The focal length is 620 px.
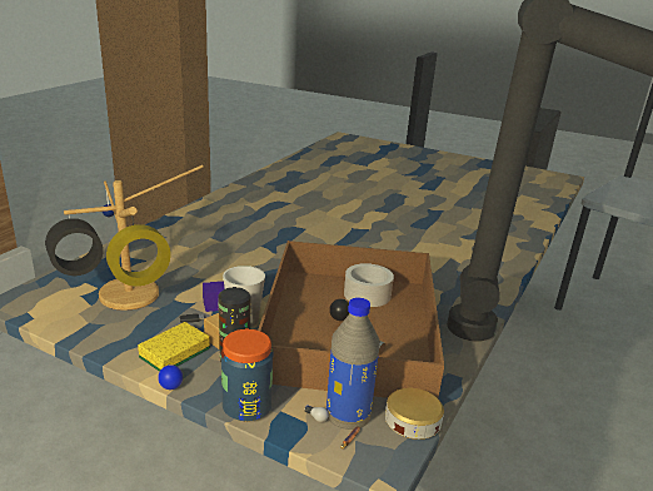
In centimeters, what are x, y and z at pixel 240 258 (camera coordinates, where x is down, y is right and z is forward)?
(3.1, -19.7, 141.6)

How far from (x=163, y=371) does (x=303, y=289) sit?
0.410 meters

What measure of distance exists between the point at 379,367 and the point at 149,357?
1.265ft

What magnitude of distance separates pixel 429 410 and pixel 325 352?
7.04 inches

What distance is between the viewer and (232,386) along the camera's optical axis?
89.4 cm

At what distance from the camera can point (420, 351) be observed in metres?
1.123

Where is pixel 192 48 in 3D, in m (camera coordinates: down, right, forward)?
(-0.783, -0.538, 2.494)

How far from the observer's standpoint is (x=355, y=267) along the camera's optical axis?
1.300 metres

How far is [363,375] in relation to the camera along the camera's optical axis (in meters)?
0.885

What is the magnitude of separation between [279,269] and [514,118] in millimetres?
500

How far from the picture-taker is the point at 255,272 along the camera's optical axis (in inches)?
46.07

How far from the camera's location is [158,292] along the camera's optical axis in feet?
4.047

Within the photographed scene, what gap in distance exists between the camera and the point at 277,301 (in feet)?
3.972

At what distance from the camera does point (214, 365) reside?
1.046 m

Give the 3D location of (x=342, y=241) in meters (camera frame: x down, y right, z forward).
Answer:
(-0.009, 0.037, 1.535)

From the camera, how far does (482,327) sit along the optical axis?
3.788 ft

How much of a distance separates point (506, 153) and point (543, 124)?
4.210 ft
